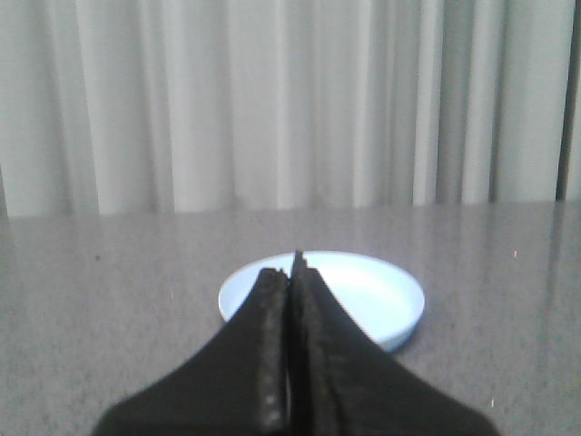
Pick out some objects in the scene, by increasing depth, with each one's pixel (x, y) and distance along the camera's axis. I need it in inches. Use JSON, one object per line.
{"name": "light blue bowl", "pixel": [387, 302], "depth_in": 16.5}
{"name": "white curtain", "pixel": [107, 107], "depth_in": 28.5}

